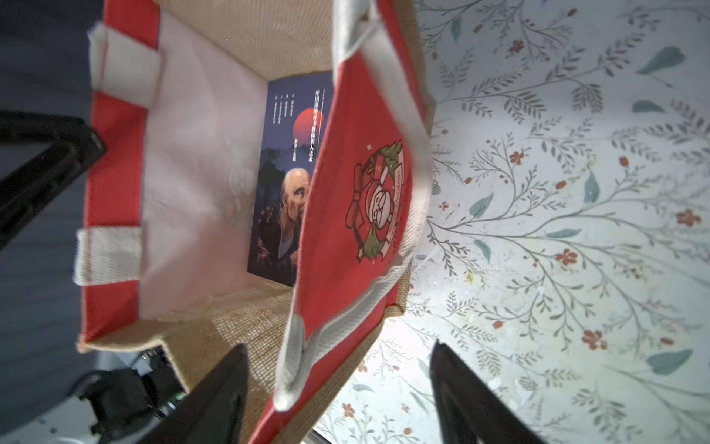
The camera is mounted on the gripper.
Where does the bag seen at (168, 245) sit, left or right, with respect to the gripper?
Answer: left
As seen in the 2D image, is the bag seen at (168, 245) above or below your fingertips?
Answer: above
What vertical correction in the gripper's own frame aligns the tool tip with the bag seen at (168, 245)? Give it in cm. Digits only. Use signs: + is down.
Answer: 3.9
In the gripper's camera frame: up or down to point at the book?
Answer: up
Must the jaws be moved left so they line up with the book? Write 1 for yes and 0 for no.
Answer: 1
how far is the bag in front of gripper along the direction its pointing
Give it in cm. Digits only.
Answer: 13.5
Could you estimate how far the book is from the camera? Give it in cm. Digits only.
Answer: 27.2
